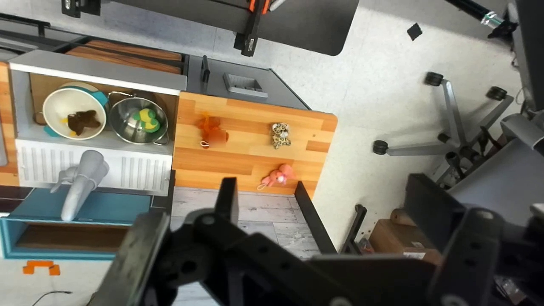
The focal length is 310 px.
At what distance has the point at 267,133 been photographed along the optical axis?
2.454 ft

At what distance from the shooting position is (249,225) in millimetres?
675

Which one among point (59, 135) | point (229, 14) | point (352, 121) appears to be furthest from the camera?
point (352, 121)

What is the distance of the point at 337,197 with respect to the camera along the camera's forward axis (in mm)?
1512

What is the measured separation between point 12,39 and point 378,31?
1.17 m

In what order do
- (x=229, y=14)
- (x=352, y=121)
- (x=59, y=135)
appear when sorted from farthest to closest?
(x=352, y=121), (x=59, y=135), (x=229, y=14)

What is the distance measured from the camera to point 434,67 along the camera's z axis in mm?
1300

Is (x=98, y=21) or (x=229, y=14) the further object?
(x=98, y=21)

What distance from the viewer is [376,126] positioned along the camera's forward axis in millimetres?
1366

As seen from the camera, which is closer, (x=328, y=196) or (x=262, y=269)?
(x=262, y=269)

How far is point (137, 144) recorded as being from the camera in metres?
0.75

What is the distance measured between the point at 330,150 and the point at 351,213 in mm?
402

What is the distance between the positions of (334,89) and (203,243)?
4.028ft

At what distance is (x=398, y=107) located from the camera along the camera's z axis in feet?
4.42

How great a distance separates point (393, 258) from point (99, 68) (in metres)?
0.79

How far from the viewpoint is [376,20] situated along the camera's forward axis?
3.879 ft

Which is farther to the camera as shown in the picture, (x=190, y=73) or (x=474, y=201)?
(x=474, y=201)

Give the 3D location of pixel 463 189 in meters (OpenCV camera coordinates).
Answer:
(0.684, 0.126, 1.120)

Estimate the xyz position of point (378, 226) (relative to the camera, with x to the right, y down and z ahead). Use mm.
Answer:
(547, 375, 1621)

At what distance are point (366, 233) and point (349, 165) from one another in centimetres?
44.4

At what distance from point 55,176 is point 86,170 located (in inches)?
6.46

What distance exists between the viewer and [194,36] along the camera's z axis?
3.677ft

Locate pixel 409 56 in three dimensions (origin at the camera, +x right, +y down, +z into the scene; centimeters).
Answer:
(55.6, -39.6, 126.5)
